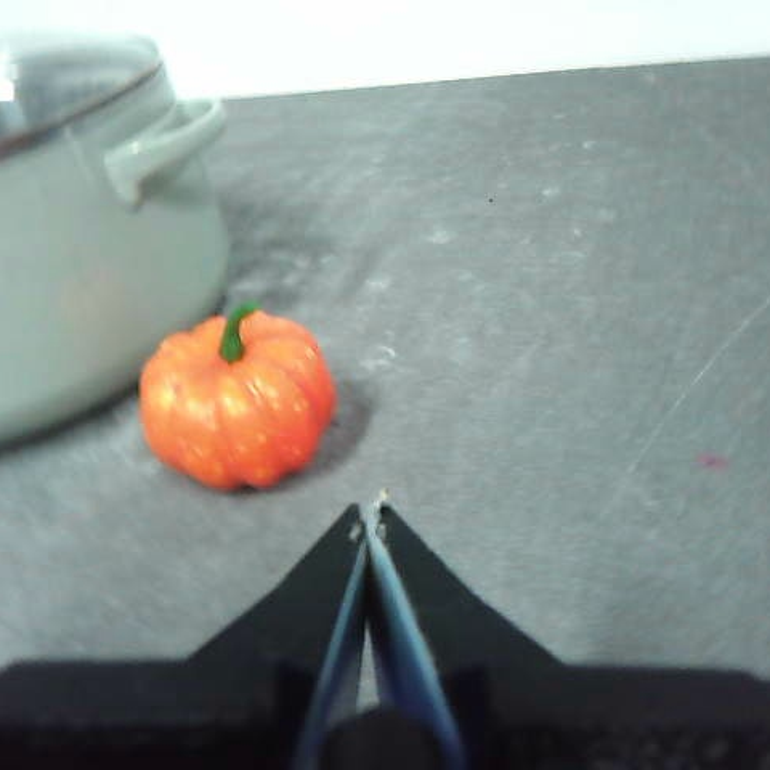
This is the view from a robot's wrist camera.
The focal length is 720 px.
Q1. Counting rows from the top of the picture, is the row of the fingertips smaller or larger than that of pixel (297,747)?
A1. The row number is smaller for the fingertips.

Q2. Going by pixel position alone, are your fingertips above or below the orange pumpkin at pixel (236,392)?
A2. The fingertips appear below the orange pumpkin at pixel (236,392) in the frame.

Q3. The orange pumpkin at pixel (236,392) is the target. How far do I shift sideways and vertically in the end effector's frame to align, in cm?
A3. You'd move 5.2 centimetres to the left and 3.4 centimetres down.

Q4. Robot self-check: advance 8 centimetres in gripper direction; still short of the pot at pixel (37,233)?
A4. Yes

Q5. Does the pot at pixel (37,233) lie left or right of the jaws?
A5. Left.

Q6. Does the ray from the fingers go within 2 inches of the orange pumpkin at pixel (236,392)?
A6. No

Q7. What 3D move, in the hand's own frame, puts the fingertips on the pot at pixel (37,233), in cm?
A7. In the end effector's frame, the offset from the fingertips to the pot at pixel (37,233) is 13.8 centimetres to the left, 2.1 centimetres up and 19.0 centimetres forward.

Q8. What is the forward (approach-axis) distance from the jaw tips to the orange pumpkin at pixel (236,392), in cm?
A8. About 14.9 centimetres, forward only.

